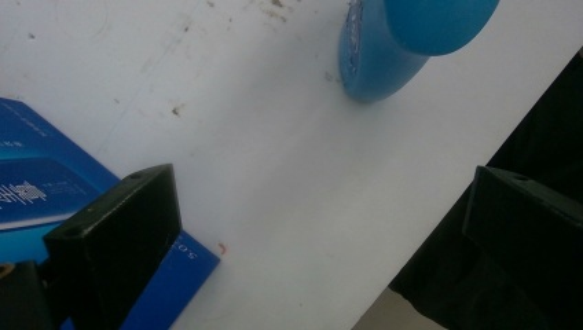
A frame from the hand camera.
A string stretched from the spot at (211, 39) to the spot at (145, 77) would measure 2.8 inches.
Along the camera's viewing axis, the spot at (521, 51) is 10.3 inches out.
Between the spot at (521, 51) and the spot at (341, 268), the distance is 10.0 inches.
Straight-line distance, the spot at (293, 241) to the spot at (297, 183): 2.2 inches.
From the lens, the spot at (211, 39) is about 10.7 inches away.
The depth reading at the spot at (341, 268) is 11.0 inches.
